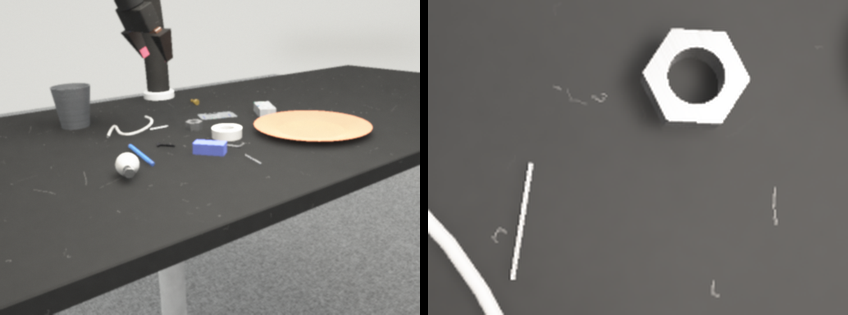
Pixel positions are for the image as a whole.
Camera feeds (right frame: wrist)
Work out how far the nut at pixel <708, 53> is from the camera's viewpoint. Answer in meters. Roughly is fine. 0.26 m.
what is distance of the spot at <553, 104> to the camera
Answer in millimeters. 268 mm.
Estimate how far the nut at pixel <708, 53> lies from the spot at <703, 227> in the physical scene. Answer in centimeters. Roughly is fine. 6 cm.
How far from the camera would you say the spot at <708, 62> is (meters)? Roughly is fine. 0.27 m.
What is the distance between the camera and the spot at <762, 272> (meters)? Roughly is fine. 0.27 m.
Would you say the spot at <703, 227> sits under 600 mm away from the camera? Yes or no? Yes.
